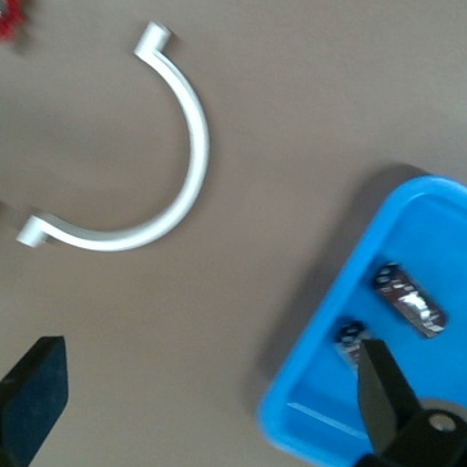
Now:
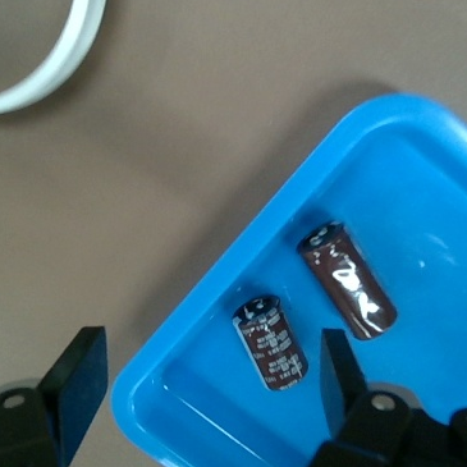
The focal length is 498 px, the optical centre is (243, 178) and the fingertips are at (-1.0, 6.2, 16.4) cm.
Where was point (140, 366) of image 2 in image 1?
[274, 394]
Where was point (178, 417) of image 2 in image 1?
[305, 423]
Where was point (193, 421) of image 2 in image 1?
[315, 423]
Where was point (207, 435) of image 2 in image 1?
[328, 431]
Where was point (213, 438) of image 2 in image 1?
[332, 432]
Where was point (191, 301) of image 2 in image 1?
[307, 340]
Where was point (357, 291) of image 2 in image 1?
[419, 306]
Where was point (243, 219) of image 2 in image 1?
[327, 274]
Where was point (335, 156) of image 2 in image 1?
[386, 223]
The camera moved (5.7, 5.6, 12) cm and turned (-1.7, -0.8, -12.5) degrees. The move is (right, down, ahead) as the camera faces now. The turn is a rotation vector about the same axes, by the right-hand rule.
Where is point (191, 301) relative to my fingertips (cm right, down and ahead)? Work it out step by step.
In image 1: (307, 340)
Lens distortion: small
Corrected for the turn = (307, 340) rotated by (1.7, 0.8, 12.5) degrees = (279, 335)
Disparity in x = 279 - 191 = 88 px
Pixels from centre = 279 - 243 = 36 px
Depth = (focal length * move right - pixels from centre * move ahead) / disparity = (498 * 5.7 - 36 * 12) / 88 = (2838.6 - 432) / 88 = 2406.6 / 88 = 27.3 cm
Right of the camera = (x - centre x) * depth / focal length = (191 - 243) * 27.3 / 498 = -2.9 cm
Down from the camera = (y - centre y) * depth / focal length = (301 - 178) * 27.3 / 498 = 6.7 cm
From the fingertips = (right, down, depth) - fingertips = (-2.9, 6.7, 27.3) - (-1.0, 6.2, 16.4) = (-1.9, 0.5, 10.9) cm
Between the fingers? no
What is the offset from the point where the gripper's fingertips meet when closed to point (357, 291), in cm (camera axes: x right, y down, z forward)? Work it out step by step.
In image 1: (419, 306)
Lens distortion: small
Corrected for the turn = (419, 306) rotated by (1.7, 0.8, 12.5) degrees = (395, 327)
Disparity in x = 395 - 357 = 38 px
Pixels from centre = 395 - 243 = 152 px
Depth = (focal length * move right - pixels from centre * move ahead) / disparity = (498 * 5.7 - 152 * 12) / 38 = (2838.6 - 1824) / 38 = 1014.6 / 38 = 26.7 cm
Right of the camera = (x - centre x) * depth / focal length = (357 - 243) * 26.7 / 498 = 6.1 cm
Down from the camera = (y - centre y) * depth / focal length = (291 - 178) * 26.7 / 498 = 6.1 cm
From the fingertips = (right, down, depth) - fingertips = (6.1, 6.1, 26.7) - (-1.0, 6.2, 16.4) = (7.1, -0.1, 10.3) cm
Between the fingers? no
